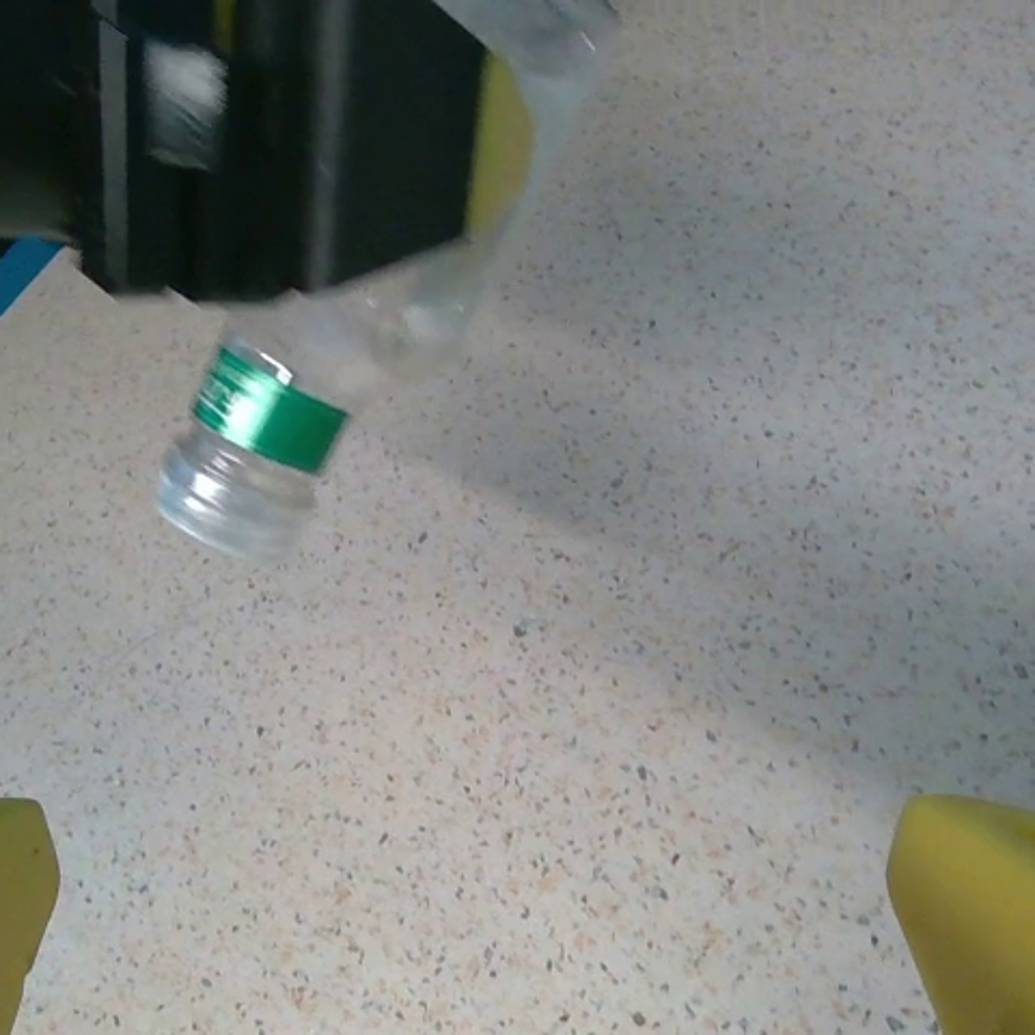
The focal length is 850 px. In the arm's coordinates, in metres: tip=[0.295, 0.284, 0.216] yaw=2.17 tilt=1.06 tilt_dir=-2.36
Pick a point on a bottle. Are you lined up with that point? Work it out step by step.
Bottle: pixel (302, 361)
Spot straight below the gripper: (677, 979)
Gap right in the picture ~ -0.054 m
Gap up in the picture ~ 0.124 m
Picture right, in the arm's axes = (cos(yaw), sin(yaw)) = (cos(2.17), sin(2.17)) = (-0.564, 0.826)
Picture up, in the arm's axes = (-sin(yaw), cos(yaw)) = (-0.826, -0.564)
Move = gap right * picture right + gap up * picture up = -0.054 * (-0.564, 0.826) + 0.124 * (-0.826, -0.564) = (-0.072, -0.115) m
Goal = tip + move = (0.295, 0.284) + (-0.072, -0.115) = (0.223, 0.169) m
Length of the move = sqrt((-0.072)**2 + (-0.115)**2) = 0.136 m
Lined up (within 0.02 m)? 0.136 >= 0.02, so no
